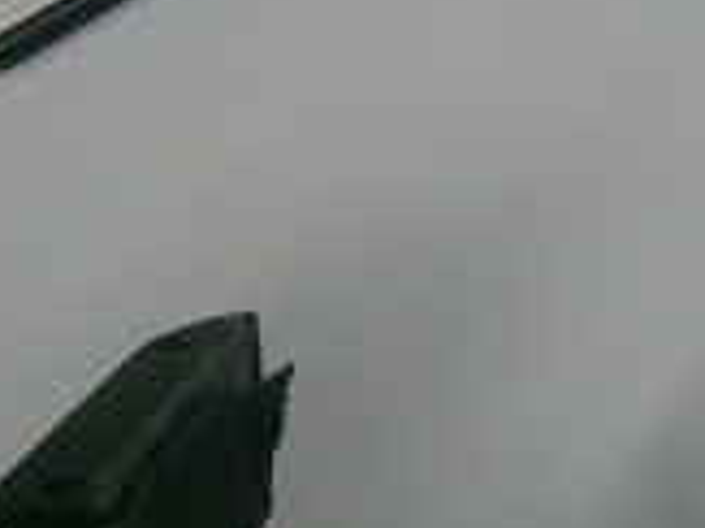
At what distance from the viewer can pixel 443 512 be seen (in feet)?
0.47

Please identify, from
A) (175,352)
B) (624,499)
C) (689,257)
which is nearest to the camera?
(175,352)

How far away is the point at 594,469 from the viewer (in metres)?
0.15

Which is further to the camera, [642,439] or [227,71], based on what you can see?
[227,71]

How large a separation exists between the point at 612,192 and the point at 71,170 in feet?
0.34

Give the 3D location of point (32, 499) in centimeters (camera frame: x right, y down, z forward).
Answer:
(-2.1, 1.6, 6.8)

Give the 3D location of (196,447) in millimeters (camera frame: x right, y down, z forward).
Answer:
(-13, 16, 82)

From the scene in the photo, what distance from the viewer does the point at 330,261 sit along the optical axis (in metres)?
0.17

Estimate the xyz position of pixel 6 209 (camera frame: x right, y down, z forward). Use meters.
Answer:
(-0.061, -0.009, 0.184)

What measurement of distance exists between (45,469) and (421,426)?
8.9 cm

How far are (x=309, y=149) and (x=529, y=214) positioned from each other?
45 mm

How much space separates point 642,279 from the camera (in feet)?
0.55

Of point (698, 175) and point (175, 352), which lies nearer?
point (175, 352)

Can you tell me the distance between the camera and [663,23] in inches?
7.97

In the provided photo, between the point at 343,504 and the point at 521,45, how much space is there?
0.352 ft

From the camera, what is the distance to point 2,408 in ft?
0.53

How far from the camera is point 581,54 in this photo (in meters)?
0.20

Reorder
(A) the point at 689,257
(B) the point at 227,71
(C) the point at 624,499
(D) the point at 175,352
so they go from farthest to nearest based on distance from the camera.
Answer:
(B) the point at 227,71 → (A) the point at 689,257 → (C) the point at 624,499 → (D) the point at 175,352

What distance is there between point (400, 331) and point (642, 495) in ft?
0.16

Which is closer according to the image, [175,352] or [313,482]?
[175,352]

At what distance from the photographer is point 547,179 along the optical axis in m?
0.18

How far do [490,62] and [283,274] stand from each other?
0.217 ft

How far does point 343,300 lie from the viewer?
0.17m
